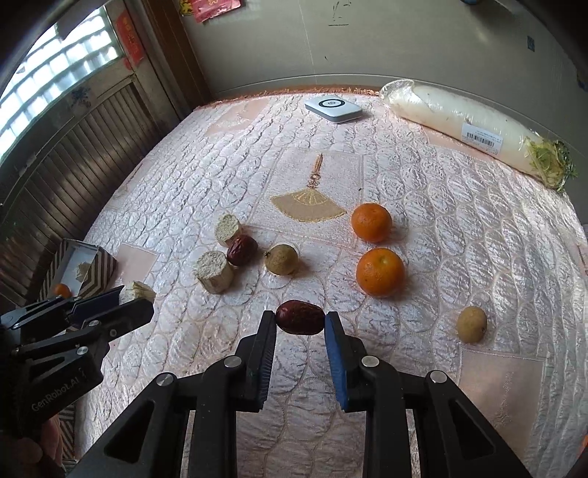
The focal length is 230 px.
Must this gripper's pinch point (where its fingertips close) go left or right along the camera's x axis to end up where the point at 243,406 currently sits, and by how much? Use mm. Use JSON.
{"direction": "left", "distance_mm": 19}

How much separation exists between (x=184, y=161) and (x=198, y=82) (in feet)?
1.665

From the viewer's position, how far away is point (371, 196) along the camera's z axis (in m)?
0.204

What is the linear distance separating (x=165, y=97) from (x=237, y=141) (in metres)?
0.484

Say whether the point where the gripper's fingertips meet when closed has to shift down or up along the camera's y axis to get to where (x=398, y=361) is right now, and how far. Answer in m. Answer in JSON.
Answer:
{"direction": "down", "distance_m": 0.031}

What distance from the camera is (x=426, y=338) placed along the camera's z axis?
0.134 meters

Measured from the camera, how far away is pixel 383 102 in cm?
26.9

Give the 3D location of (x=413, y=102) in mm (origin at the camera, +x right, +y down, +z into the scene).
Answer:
(163, -219, 223)

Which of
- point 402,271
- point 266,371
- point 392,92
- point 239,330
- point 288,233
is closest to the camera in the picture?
point 266,371

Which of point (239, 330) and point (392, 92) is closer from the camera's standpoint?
point (239, 330)

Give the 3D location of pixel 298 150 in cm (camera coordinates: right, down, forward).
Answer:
(0.4, -14.0, 26.5)

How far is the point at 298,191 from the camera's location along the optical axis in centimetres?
22.5

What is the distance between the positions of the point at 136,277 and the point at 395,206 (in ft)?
0.930

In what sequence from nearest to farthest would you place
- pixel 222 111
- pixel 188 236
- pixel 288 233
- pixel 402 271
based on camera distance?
pixel 402 271 < pixel 288 233 < pixel 188 236 < pixel 222 111

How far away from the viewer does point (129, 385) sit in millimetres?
149

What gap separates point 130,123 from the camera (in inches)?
16.43

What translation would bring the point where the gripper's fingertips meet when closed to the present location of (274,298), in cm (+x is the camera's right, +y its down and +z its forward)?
(-1.7, -0.8, 4.3)

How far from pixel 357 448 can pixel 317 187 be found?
23.1 centimetres

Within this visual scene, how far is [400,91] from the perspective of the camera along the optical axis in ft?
0.759

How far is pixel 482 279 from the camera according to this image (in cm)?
14.1

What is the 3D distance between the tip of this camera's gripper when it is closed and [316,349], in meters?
0.032

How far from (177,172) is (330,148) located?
0.237 meters

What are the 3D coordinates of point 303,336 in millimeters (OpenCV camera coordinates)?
(6, 53, 153)

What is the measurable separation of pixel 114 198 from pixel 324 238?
0.429 meters

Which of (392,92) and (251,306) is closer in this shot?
(251,306)

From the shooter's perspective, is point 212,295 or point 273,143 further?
point 273,143

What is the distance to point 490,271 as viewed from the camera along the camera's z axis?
0.465ft
